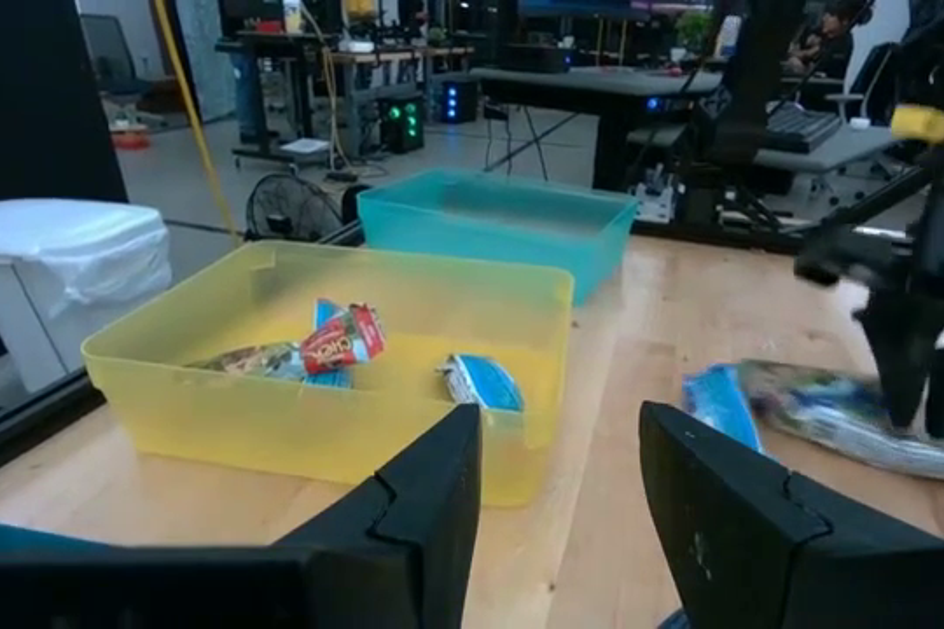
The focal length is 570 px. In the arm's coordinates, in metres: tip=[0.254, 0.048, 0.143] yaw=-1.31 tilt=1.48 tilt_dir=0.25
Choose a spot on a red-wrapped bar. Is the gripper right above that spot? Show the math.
Red-wrapped bar: pixel (347, 332)
Going straight down, the gripper lands: below the image
Gap right in the image ≈ -0.106 m
Gap up in the image ≈ 0.236 m
Image right, in the arm's axes = (cos(yaw), sin(yaw)) = (cos(-1.31), sin(-1.31)) = (0.258, -0.966)
Image up, in the arm's axes = (-sin(yaw), cos(yaw)) = (0.966, 0.258)
Move = gap right · image right + gap up · image up = -0.106 · (0.258, -0.966) + 0.236 · (0.966, 0.258) = (0.201, 0.163) m
New position = tip + move = (0.254, 0.048) + (0.201, 0.163) = (0.455, 0.211) m
Length of the move = √(0.201² + 0.163²) = 0.259 m
Lined up (within 0.02 m)? 0.259 ≥ 0.02, so no
